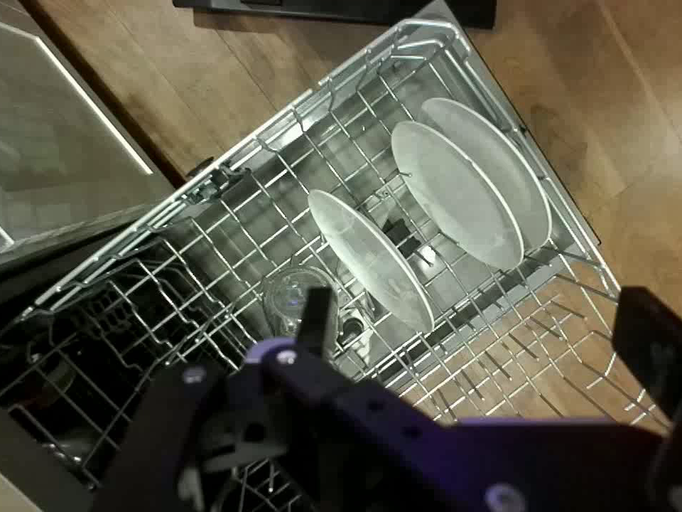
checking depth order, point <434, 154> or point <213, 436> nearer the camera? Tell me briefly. Point <213, 436> is closer.
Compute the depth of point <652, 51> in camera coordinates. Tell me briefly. The depth is 1198 mm.
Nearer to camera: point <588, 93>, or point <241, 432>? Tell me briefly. It's point <241, 432>.
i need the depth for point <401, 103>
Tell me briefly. It's roughly 619 mm from the lens.
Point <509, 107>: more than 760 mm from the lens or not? nope
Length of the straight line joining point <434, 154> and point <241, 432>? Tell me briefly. 458 mm
